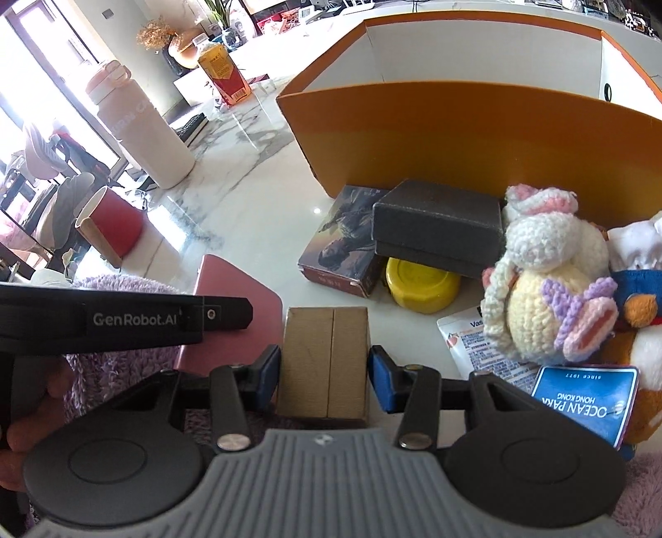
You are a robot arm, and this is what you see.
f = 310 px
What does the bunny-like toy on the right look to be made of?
It looks like it's made of crocheted or knitted yarn.
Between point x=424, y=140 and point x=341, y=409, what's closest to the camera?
Pretty sure it's point x=341, y=409.
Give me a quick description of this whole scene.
A dark gripper reaches over a pale, marbled countertop crowded with small boxes, soft toys and other household items. A large orange box stands behind them, and a pale bottle and a red cup are off to the left. Bright light comes in from a window at the upper left.
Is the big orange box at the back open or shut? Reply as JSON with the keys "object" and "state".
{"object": "big orange box", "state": "open"}
